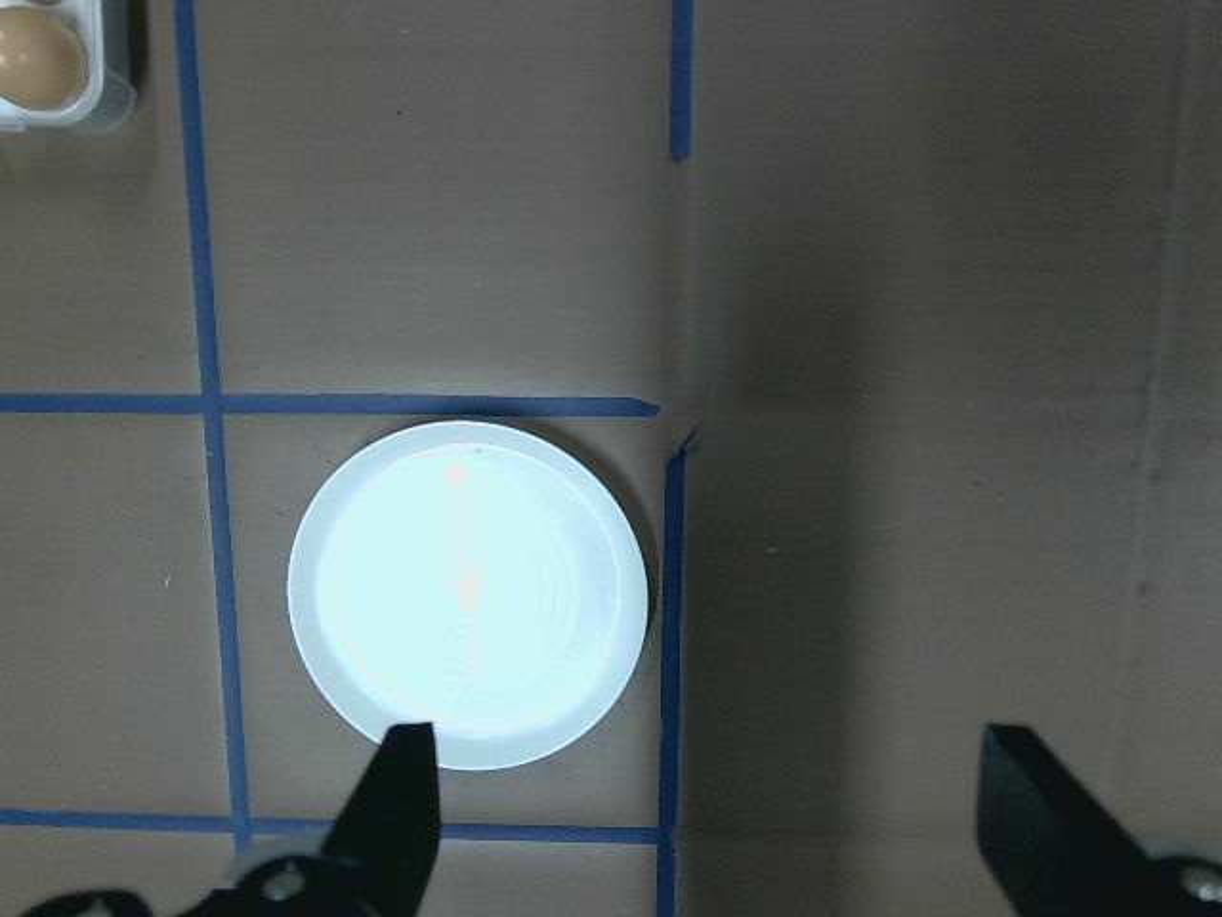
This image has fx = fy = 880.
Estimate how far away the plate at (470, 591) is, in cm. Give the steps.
Actual span ≈ 18.4 cm
Opposite edges: (289, 596), (648, 596)
Span in the image = 648 - 289 = 359 px
Depth = focal length * actual span / span in the image = 880 * 18.4 / 359 = 45.1 cm
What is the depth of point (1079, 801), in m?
0.113
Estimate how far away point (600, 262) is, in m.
0.433
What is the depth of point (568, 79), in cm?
42.0
